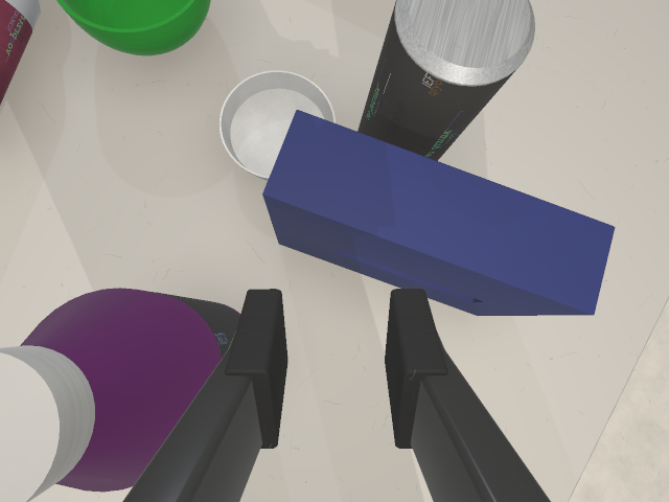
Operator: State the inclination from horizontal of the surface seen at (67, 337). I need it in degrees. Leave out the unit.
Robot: 65
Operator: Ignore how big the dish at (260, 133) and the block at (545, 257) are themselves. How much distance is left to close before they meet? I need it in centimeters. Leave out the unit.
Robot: 0.4
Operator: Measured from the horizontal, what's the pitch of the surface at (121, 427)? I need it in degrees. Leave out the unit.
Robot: 65
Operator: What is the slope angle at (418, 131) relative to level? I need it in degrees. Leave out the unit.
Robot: 90
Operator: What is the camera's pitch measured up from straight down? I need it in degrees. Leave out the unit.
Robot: 10
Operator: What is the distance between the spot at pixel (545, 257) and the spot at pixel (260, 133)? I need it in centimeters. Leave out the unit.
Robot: 18.8
